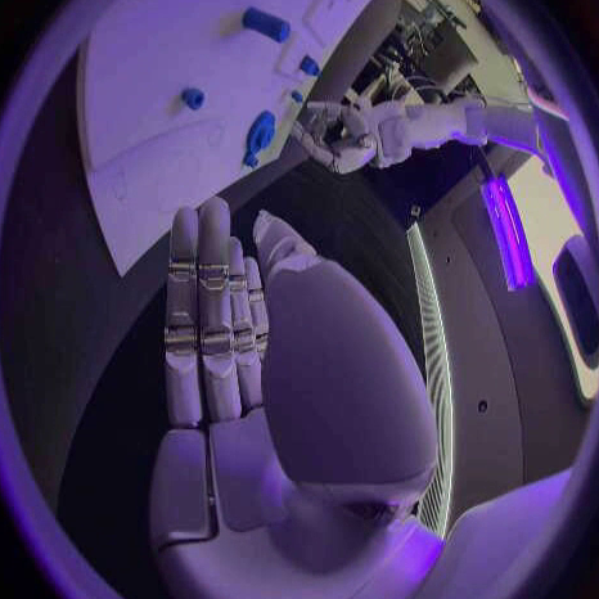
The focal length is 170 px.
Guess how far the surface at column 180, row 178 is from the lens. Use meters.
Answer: It's 0.148 meters away.
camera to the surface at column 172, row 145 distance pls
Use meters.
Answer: The depth is 0.112 meters.
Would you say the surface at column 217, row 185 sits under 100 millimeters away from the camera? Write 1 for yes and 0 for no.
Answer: 0
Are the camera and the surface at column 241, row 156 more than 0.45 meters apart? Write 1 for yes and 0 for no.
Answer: 0
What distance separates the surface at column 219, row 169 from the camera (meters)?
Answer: Around 0.206 meters.
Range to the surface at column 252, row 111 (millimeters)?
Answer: I'd estimate 178 millimeters.
